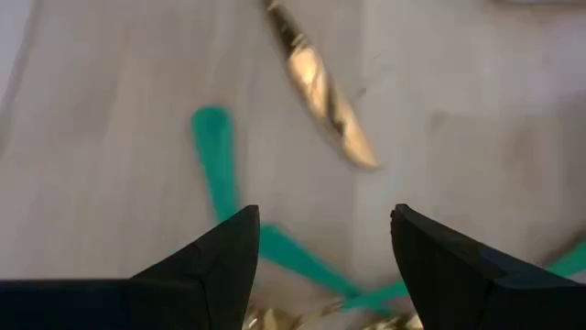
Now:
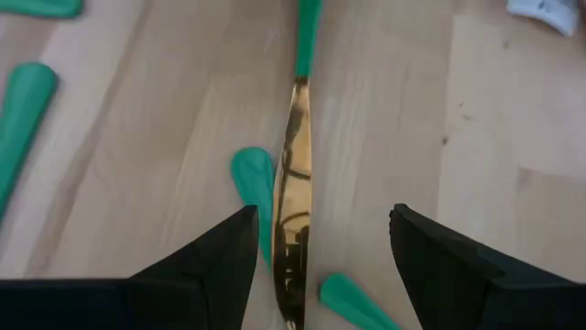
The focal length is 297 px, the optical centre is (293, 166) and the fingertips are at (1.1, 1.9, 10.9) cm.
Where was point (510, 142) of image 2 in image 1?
[423, 89]
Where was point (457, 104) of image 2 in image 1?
[372, 56]
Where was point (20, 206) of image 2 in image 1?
out of view
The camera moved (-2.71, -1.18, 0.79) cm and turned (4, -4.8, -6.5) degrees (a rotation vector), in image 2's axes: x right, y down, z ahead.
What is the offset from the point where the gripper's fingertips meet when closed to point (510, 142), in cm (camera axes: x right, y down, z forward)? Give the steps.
In image 1: (423, 89)
Lens distortion: small
Corrected for the turn = (423, 89) rotated by (-4, 4.8, 6.5) degrees = (459, 125)
Shift in x = 459 − 510 = -51 px
Pixels from centre = 459 − 293 = 166 px
Depth = (focal length × move right − pixels from centre × move ahead) / shift = (297 × (-2.71) − 166 × 0.79) / (-51) = (-804.87 − 131.14) / (-51) = -936.01 / (-51) = 18.4 cm
Right of the camera ≈ 13.6 cm
Down from the camera ≈ -1.5 cm
From the fingertips = (right, down, depth) − fingertips = (13.6, -1.5, 18.4) − (1.1, 1.9, 10.9) = (12.5, -3.4, 7.5) cm
If I closed now, would that point be between the fingertips? no
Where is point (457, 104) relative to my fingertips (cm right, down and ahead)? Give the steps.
In image 1: (372, 56)
Lens distortion: small
Corrected for the turn = (372, 56) rotated by (-4, 4.8, 6.5) degrees = (408, 87)
Shift in x = 408 − 457 = -49 px
Pixels from centre = 408 − 293 = 115 px
Depth = (focal length × move right − pixels from centre × move ahead) / shift = (297 × (-2.71) − 115 × 0.79) / (-49) = (-804.87 − 90.85) / (-49) = -895.72 / (-49) = 18.3 cm
Right of the camera = (x − centre x) × depth / focal length = (457 − 293) × 18.3 / 297 = 10.1 cm
Down from the camera = (y − centre y) × depth / focal length = (104 − 166) × 18.3 / 297 = -3.8 cm
From the fingertips = (right, down, depth) − fingertips = (10.1, -3.8, 18.3) − (1.1, 1.9, 10.9) = (9.0, -5.7, 7.4) cm
If I closed now, would that point be between the fingertips? no
